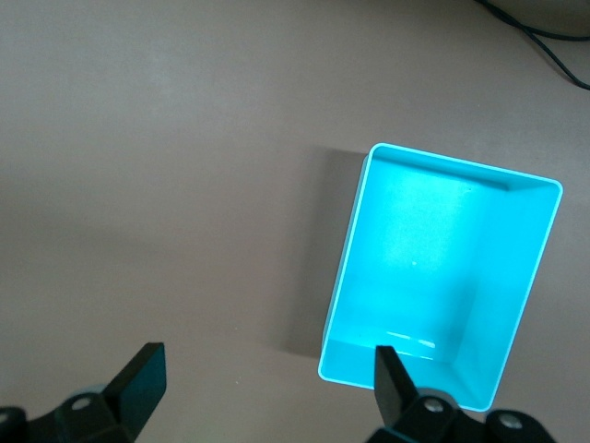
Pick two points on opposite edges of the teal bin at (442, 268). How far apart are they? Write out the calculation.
Physical span ≈ 23.7 cm
Edge pixels: (342, 256), (526, 301)
Apparent span = √((526 - 342)² + (301 - 256)²) = 189 px
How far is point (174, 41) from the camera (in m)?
0.515
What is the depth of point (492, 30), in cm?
49.8
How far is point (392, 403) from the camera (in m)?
0.121
